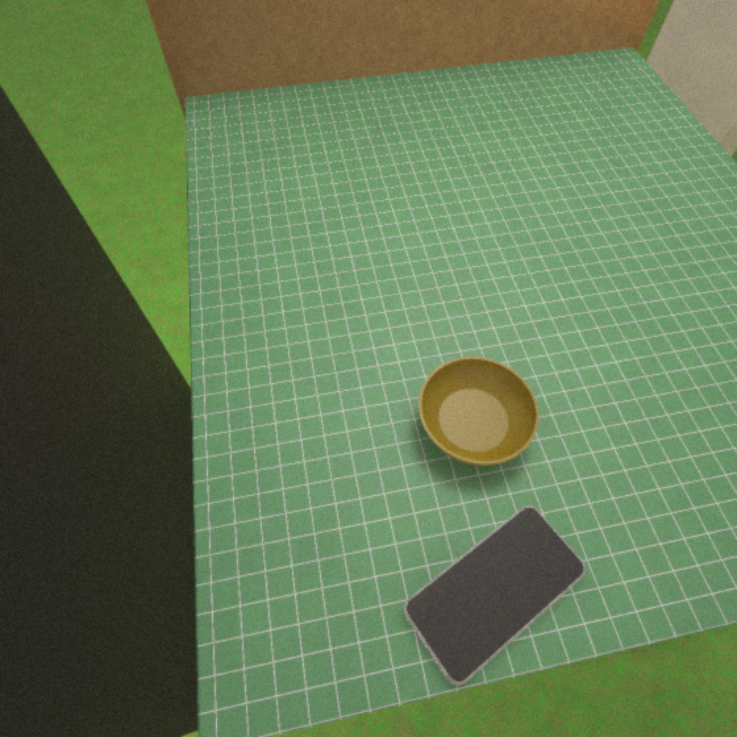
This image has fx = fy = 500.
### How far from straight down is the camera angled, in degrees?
31 degrees.

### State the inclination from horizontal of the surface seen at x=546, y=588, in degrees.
0 degrees.

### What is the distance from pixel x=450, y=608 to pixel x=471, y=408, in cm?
17.8 cm.

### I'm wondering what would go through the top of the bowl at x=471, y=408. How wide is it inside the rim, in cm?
10.3 cm.

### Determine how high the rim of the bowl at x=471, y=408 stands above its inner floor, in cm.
2.6 cm.

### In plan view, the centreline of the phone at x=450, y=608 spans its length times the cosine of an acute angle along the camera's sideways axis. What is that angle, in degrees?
35 degrees.

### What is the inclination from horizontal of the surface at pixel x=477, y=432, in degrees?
0 degrees.

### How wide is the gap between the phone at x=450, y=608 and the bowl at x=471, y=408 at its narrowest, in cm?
4.1 cm.

